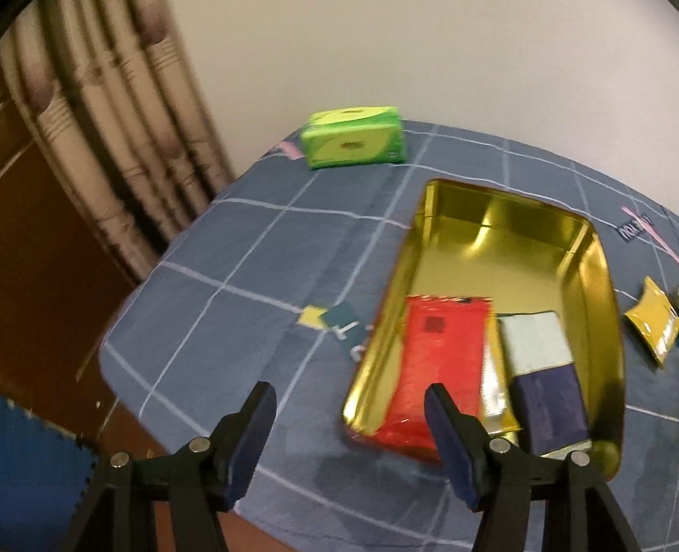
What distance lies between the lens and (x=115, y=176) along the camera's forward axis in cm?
52.9

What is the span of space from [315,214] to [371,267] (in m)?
0.105

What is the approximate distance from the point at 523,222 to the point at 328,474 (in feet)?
0.916

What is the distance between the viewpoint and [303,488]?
149mm

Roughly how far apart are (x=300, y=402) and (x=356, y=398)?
6.3cm

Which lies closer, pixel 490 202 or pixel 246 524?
pixel 490 202

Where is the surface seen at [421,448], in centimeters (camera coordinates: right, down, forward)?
(4.2, 8.7, 12.7)

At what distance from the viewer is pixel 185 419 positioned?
19.1cm

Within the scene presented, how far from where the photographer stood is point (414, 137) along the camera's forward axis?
42.8 centimetres

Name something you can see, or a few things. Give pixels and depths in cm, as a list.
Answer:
- green tissue pack [354, 139]: 35.4 cm
- gold-lined tin box [593, 246]: 19.4 cm
- gold packet [490, 384]: 15.6 cm
- red packet [440, 356]: 16.6 cm

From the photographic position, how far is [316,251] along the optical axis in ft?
0.933

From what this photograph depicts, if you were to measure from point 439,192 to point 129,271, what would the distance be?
753 millimetres

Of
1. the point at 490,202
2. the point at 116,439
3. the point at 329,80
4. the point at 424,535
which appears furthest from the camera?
the point at 116,439

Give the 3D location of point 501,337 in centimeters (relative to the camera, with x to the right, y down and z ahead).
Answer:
(11.6, 4.1, 18.4)

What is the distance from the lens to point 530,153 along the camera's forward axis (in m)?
0.374

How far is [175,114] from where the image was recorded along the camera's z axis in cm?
60.3

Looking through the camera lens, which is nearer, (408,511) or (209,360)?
(408,511)

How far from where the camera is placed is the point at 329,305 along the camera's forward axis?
0.784 feet
